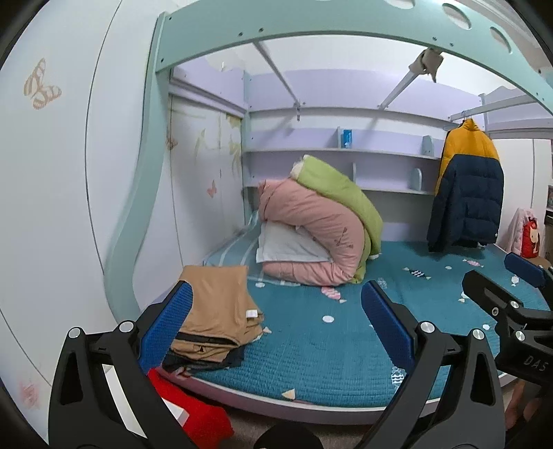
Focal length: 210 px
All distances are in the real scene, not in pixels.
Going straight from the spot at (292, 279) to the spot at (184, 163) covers 71.2 centimetres.
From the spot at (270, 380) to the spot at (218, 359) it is 15.2 centimetres.
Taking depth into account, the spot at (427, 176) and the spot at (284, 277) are 114.1 centimetres apart.
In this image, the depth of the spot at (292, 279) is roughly 93.5 centimetres.
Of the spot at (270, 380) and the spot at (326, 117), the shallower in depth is the spot at (270, 380).
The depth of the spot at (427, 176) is 113.1 centimetres.
